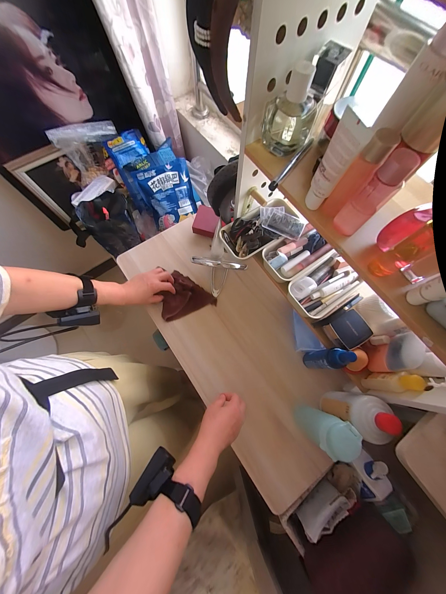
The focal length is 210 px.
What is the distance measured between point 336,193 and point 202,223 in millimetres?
414

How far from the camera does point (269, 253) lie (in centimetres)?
50.9

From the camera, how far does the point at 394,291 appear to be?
276 millimetres

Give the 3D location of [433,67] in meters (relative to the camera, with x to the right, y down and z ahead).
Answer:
(0.205, -0.223, 0.203)

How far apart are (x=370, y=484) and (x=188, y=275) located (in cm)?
65.6

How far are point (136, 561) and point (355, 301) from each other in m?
0.517

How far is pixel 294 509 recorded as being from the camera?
0.486 metres

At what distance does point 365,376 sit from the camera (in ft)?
1.483

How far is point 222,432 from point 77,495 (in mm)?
212

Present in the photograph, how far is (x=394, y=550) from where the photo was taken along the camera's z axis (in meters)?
0.466

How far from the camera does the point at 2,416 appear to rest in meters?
0.193

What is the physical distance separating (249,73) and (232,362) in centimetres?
54.3

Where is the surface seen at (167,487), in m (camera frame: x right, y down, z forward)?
(-0.081, 0.276, 0.303)

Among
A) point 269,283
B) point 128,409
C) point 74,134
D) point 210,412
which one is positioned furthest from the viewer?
point 74,134

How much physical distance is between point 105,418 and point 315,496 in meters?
0.524

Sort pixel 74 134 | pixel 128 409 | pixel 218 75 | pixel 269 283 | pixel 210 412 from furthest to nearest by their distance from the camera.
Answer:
pixel 74 134, pixel 269 283, pixel 128 409, pixel 210 412, pixel 218 75

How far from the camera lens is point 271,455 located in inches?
19.09

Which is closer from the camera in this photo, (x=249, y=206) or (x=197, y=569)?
(x=249, y=206)

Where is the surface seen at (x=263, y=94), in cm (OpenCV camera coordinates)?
(5.7, -28.4, 29.2)

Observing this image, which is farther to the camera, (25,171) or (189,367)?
(25,171)

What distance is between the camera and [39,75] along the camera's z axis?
0.573 metres

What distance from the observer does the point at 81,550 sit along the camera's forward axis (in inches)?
10.51

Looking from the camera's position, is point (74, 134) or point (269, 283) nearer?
point (269, 283)
